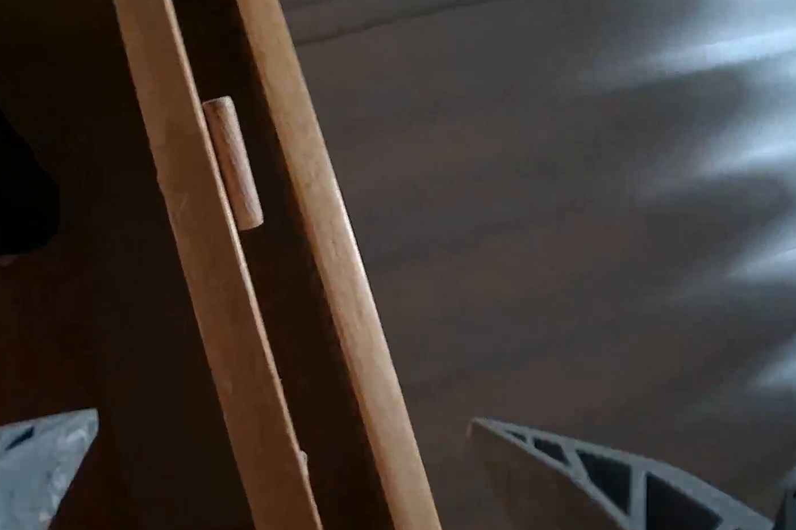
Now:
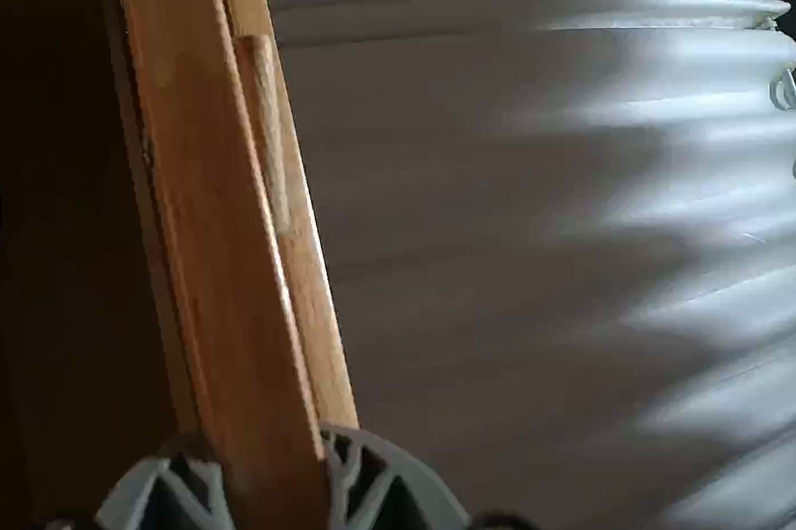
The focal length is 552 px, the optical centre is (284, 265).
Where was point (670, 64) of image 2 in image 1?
[741, 1]
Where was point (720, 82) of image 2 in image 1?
[795, 15]
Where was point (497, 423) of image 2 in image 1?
[600, 395]
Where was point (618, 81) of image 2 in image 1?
[692, 25]
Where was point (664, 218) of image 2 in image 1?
[757, 163]
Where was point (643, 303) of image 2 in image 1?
[744, 256]
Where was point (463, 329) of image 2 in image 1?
[555, 300]
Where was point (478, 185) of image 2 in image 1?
[555, 148]
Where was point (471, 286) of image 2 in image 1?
[559, 255]
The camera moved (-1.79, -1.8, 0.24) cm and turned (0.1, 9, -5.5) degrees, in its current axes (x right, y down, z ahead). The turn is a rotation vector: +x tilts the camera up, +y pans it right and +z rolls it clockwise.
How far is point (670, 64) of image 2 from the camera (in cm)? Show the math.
Match in image 1: (741, 1)
Lens distortion: too large to triangulate
Depth ~ 129.2 cm
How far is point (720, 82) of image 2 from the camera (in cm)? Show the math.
Match in image 1: (795, 15)
Lens distortion: too large to triangulate
Depth ~ 133.4 cm
